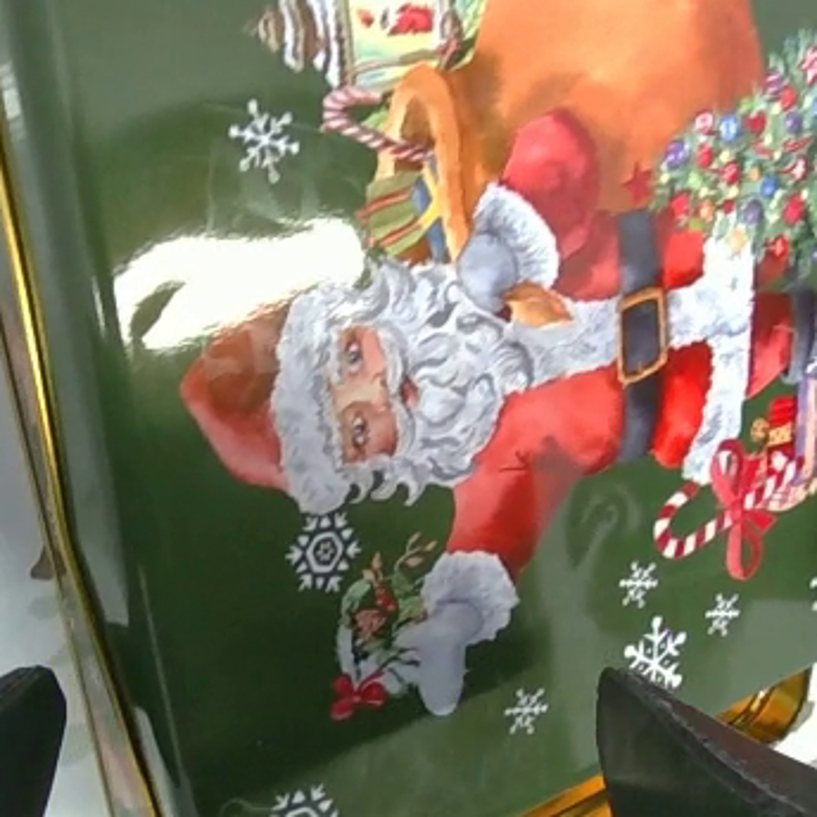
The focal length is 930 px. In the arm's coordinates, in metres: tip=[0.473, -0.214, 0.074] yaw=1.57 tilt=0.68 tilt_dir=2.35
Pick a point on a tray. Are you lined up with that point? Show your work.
Tray: pixel (352, 682)
Spot straight below the gripper: (325, 682)
Offset right in the picture ≈ 0.001 m
Offset up in the picture ≈ 0.004 m
Picture right, in the arm's axes = (cos(yaw), sin(yaw)) = (cos(1.57), sin(1.57)) = (0.001, 1.000)
Picture up, in the arm's axes = (-sin(yaw), cos(yaw)) = (-1.000, 0.001)
Move = offset right × picture right + offset up × picture up = 0.001 × (0.001, 1.000) + 0.004 × (-1.000, 0.001) = (-0.004, 0.001) m
Target = tip + move = (0.473, -0.214) + (-0.004, 0.001) = (0.469, -0.213) m
Distance to move = √((-0.004)² + 0.001²) = 0.004 m
Lined up (within 0.02 m)? 0.004 < 0.02, so yes
